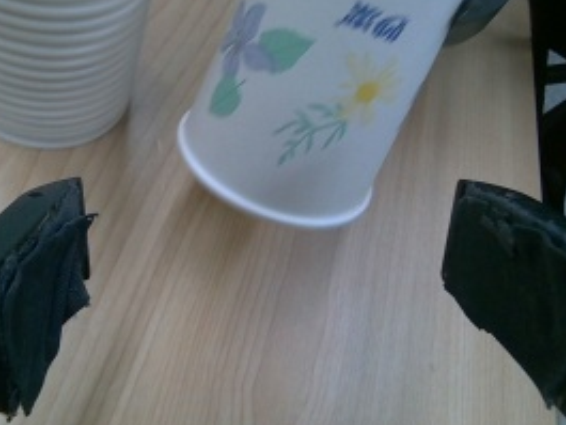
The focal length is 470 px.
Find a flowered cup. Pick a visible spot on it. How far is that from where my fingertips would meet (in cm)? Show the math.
Where the fingertips would meet: at (259, 229), depth ~ 11.4 cm
Flowered cup: at (332, 43), depth ~ 11.9 cm
Ahead = object depth - fingertip depth = 11.9 - 11.4 = 0.5 cm
Right of the fingertips ~ 1.9 cm
Down from the fingertips ~ -4.7 cm
Straight-line distance = sqrt(ahead**2 + right**2 + down**2) = sqrt(0.5**2 + 1.9**2 + (-4.7)**2) = 5.1 cm
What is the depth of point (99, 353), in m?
0.160
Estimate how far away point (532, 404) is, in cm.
20.2
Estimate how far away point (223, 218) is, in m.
0.198
